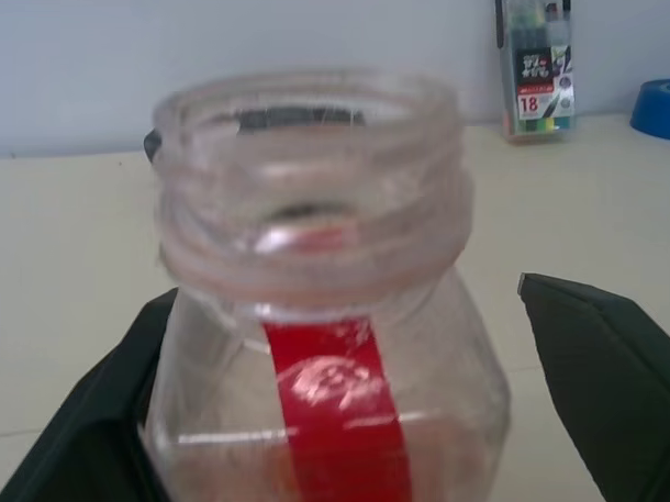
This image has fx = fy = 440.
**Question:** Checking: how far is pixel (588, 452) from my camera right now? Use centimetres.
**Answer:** 7.6 centimetres.

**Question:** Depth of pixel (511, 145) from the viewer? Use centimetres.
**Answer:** 48.5 centimetres.

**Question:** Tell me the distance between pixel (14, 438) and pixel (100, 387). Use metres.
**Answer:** 0.186 metres.

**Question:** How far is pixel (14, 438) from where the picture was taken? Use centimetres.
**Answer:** 19.8 centimetres.

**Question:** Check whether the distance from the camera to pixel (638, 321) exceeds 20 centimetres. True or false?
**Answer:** False.

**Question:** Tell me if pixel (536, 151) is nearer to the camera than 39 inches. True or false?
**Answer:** True.

